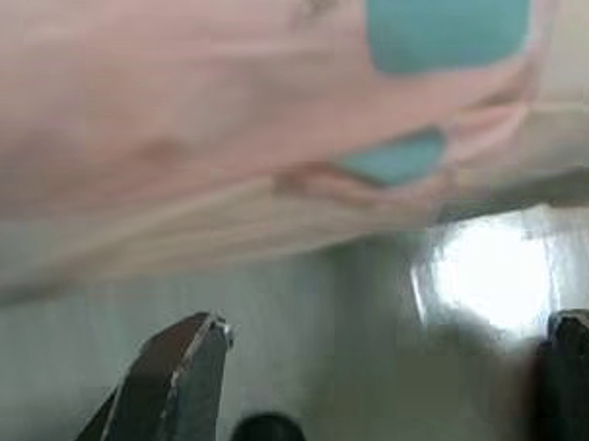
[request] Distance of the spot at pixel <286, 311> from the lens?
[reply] 654 mm.
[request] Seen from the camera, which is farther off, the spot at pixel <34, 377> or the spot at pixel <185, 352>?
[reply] The spot at pixel <34, 377>.
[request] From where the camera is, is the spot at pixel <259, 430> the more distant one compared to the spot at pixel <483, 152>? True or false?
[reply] True.
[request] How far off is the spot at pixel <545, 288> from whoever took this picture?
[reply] 663 mm.
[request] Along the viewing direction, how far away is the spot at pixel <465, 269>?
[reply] 663 mm.
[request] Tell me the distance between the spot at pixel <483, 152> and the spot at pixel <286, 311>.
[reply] 437 mm.
